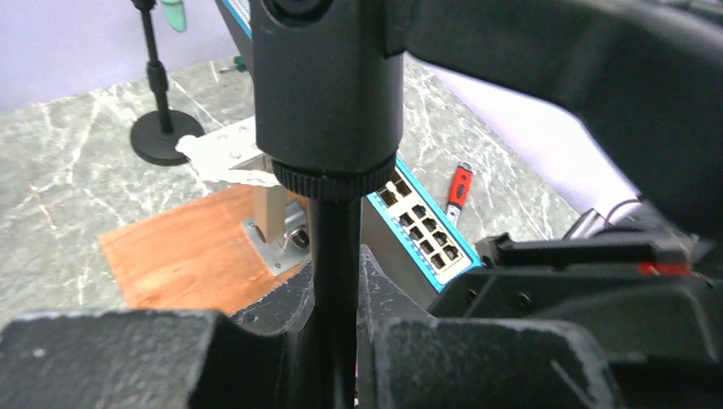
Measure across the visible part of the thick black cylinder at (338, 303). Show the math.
Physical size ≈ 1.0 cm
Opposite edges: (315, 303), (357, 303)
Size in the image = 357 − 315 = 42 px
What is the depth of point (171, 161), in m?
0.572
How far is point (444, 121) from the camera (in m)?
0.840
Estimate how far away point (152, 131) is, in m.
0.580
